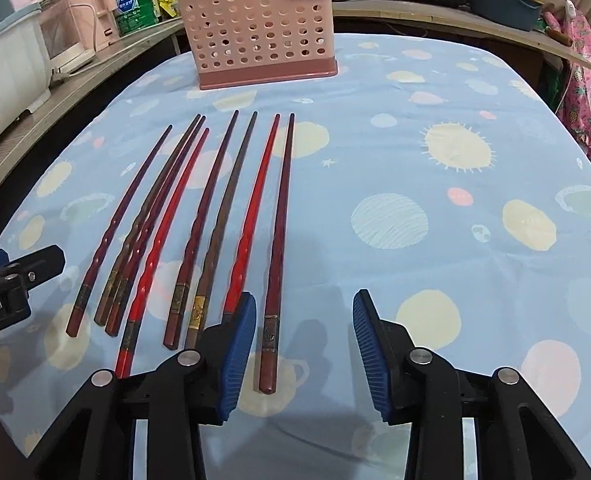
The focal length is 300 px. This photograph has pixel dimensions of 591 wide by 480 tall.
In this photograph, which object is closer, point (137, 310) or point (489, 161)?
point (137, 310)

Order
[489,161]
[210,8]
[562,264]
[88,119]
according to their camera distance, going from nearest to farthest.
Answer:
[562,264]
[489,161]
[210,8]
[88,119]

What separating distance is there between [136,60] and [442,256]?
63.1 centimetres

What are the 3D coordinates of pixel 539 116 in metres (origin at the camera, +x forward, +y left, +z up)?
(0.246, -0.289, 0.144)

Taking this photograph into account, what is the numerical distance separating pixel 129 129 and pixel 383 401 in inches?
15.30

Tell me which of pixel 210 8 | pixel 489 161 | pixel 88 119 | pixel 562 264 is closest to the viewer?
pixel 562 264

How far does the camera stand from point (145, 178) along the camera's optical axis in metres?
0.248

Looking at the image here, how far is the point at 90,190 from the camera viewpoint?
0.255 metres

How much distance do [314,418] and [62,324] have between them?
0.611 feet

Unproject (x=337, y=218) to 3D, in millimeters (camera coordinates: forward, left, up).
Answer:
(192, -27, 14)

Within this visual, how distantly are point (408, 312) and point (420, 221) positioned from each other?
6.3 centimetres

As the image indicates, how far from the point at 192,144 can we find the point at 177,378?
0.249 m

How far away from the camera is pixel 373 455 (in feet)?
0.350

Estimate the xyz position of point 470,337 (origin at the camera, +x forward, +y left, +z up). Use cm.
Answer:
(13.1, -9.0, -5.2)

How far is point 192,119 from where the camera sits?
0.304 meters

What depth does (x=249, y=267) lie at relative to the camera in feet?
0.583

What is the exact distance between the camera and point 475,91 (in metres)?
0.281

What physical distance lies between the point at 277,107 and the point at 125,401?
0.290 m

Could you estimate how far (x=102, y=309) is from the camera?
16.8 centimetres

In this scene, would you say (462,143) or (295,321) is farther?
(462,143)

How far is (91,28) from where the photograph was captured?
0.491 metres

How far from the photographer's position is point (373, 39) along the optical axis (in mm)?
427

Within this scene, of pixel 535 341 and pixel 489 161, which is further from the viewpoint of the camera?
pixel 489 161
